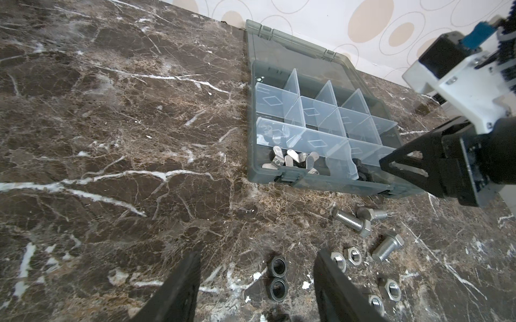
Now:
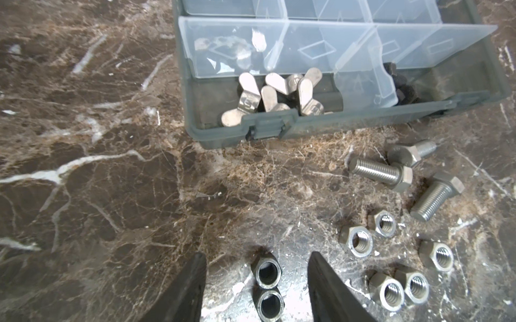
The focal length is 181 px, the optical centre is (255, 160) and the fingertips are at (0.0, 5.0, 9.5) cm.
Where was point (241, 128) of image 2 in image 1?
[278, 171]
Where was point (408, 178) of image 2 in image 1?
[368, 227]
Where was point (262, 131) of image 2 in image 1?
[287, 176]
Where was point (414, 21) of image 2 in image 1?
[369, 140]
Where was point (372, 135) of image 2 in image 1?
[347, 199]
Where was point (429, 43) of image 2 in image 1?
[378, 153]
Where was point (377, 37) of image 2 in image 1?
[348, 144]
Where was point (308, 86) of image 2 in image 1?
[311, 160]
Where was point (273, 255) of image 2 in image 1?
[282, 257]
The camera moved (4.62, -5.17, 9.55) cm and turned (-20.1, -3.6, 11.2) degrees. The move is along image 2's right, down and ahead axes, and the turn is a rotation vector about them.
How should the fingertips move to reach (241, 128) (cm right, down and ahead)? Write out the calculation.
Match in image 1: (278, 171)
Lens distortion: small
With the camera's turn undone = (278, 171) rotated by (20.1, 3.6, -11.2) degrees = (286, 100)
Parallax in x = 286 − 241 = 45 px
Pixels from centre = 286 − 255 = 31 px
Depth = (focal length × move right − pixels from centre × move ahead) ÷ parallax = (181 × 4.62 − 31 × 9.55) ÷ 45 = (836.22 − 296.05) ÷ 45 = 540.17 ÷ 45 = 12.0 cm
Right of the camera = (x − centre x) × depth ÷ focal length = (241 − 255) × 12.0 ÷ 181 = -0.9 cm
Down from the camera = (y − centre y) × depth ÷ focal length = (128 − 160) × 12.0 ÷ 181 = -2.1 cm
Offset = (right, down, depth) − fingertips = (-0.9, -2.1, 12.0) − (0.0, 5.0, 9.5) = (-0.9, -7.1, 2.5) cm
Is that point where the fingertips would close? no
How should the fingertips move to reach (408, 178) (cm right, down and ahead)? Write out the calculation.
Match in image 1: (368, 227)
Lens distortion: small, but non-square pixels can throw off triangulation
Depth ≈ 16.2 cm
Right of the camera = (x − centre x) × depth ÷ focal length = (408 − 255) × 16.2 ÷ 181 = 13.7 cm
Down from the camera = (y − centre y) × depth ÷ focal length = (178 − 160) × 16.2 ÷ 181 = 1.6 cm
Offset = (right, down, depth) − fingertips = (13.7, 1.6, 16.2) − (0.0, 5.0, 9.5) = (13.7, -3.4, 6.7) cm
Is that point where the fingertips would close? no
